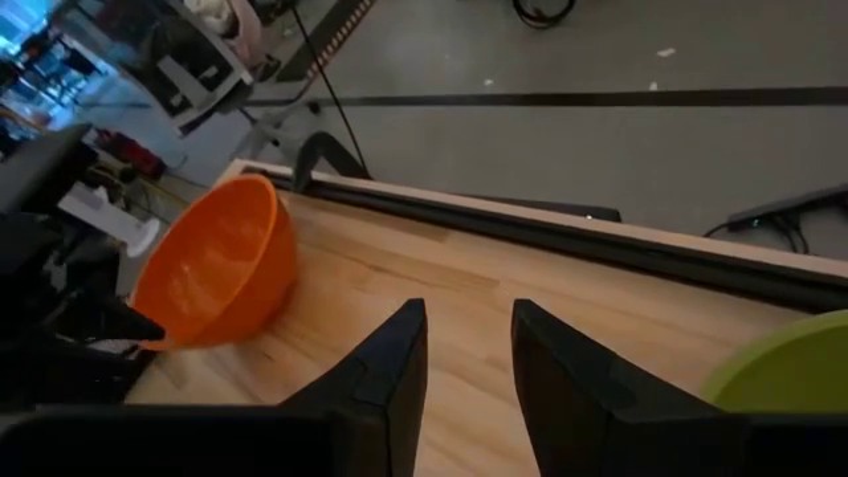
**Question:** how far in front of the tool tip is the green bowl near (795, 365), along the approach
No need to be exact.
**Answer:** 8 centimetres in the pointing direction.

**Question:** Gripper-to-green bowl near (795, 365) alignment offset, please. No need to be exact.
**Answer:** 17 centimetres right and 7 centimetres down should do it.

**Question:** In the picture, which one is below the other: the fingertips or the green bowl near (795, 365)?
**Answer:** In the picture, the green bowl near (795, 365) is below the fingertips.

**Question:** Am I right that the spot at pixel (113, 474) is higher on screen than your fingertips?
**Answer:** No.

